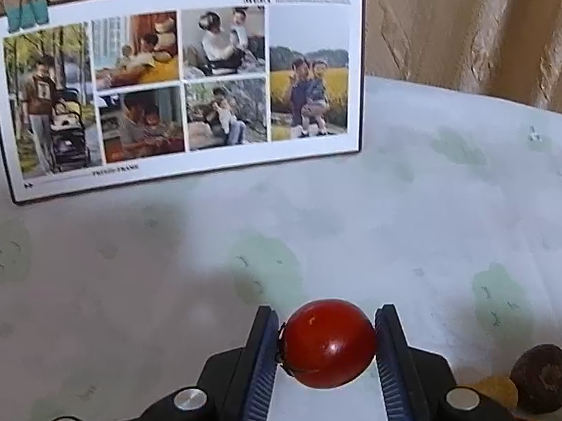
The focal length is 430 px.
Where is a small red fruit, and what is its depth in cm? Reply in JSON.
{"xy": [328, 341], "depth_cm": 11.3}
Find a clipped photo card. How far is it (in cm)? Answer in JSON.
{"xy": [131, 87], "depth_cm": 27.4}
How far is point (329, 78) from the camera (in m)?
0.33
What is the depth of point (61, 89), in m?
0.25
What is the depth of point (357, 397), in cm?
20.2
